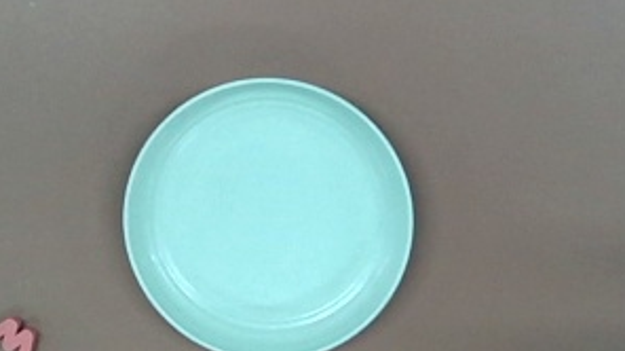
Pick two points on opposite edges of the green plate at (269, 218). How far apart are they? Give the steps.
Real size ≈ 20.0 cm
Edges: (123, 220), (414, 220)
Apparent size = 414 - 123 = 291 px
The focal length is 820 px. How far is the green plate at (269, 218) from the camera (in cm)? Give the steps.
Depth = focal length × real size / apparent size = 820 × 20.0 / 291 = 56.4 cm
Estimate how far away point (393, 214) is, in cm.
56.8
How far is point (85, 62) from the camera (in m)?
0.570
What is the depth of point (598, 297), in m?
0.588
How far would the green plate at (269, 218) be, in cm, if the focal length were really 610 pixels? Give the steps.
Depth = focal length × real size / apparent size = 610 × 20.0 / 291 = 41.9 cm
